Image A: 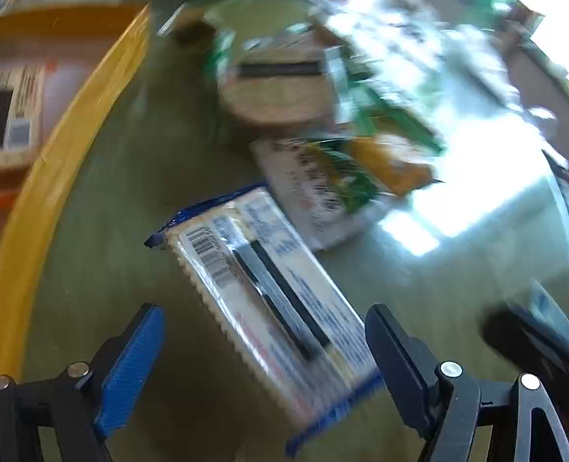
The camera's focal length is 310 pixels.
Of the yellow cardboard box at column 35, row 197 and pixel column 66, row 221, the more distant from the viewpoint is pixel column 66, row 221.
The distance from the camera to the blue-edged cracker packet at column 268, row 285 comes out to 5.3 inches.
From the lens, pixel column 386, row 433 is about 6.4 inches away.
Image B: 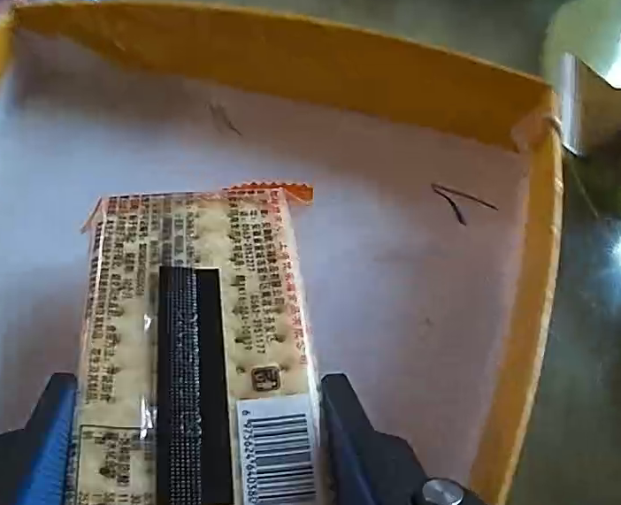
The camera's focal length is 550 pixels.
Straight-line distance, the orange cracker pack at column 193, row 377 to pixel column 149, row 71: 5.9 inches.
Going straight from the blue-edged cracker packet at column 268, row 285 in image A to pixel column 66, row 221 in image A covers 5.4 inches.
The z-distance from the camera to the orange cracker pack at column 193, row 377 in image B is 4.5 inches.
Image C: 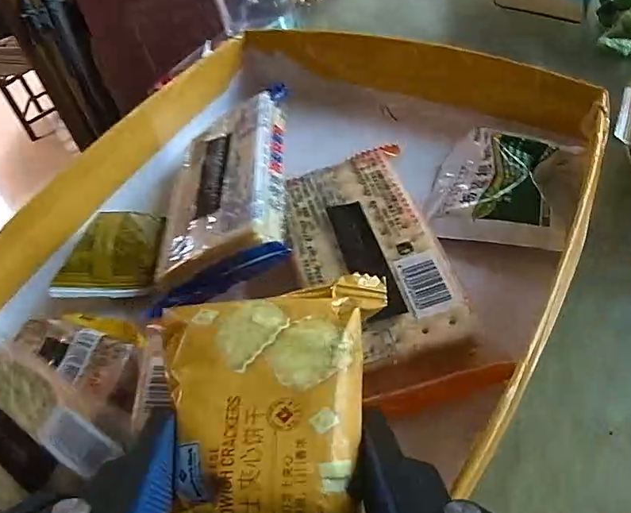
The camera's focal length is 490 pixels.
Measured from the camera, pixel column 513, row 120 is 9.3 inches away.
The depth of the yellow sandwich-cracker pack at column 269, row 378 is 4.7 inches.
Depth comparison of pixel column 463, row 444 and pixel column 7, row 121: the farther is pixel column 7, row 121.
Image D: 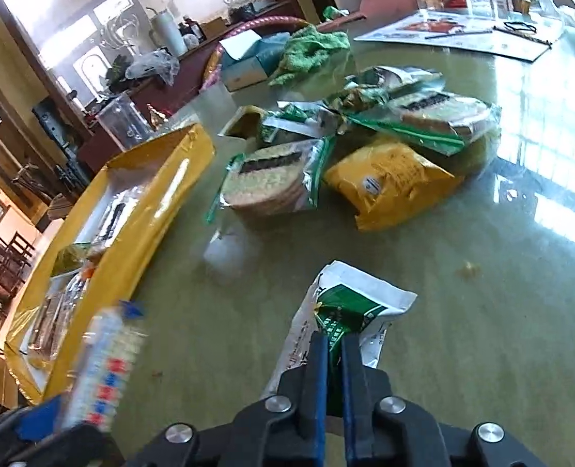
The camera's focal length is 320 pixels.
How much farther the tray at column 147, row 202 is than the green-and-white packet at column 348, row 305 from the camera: 5.3 inches.
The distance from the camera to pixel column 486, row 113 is 7.5 inches.
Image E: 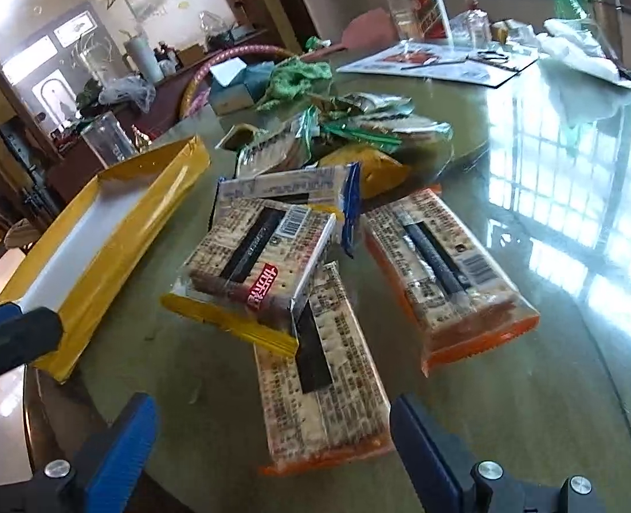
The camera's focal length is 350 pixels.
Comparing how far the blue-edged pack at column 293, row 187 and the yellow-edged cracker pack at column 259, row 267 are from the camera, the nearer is the yellow-edged cracker pack.
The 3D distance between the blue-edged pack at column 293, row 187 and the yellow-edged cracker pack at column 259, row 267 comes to 3.5 inches.
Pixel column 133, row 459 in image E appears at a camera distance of 3.0 inches.
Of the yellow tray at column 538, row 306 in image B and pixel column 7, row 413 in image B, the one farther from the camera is pixel column 7, row 413 in image B.
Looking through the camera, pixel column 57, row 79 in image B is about 8.5 inches away.
